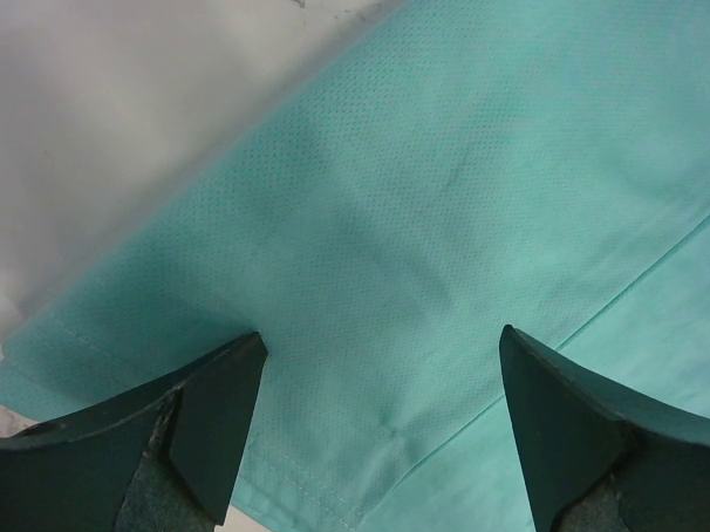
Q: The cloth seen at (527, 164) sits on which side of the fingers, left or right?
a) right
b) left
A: a
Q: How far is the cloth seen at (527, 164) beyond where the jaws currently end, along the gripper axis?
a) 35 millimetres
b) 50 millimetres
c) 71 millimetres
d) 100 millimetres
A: b
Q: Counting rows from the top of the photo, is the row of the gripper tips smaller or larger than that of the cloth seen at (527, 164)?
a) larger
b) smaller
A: a
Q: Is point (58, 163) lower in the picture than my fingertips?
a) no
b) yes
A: a
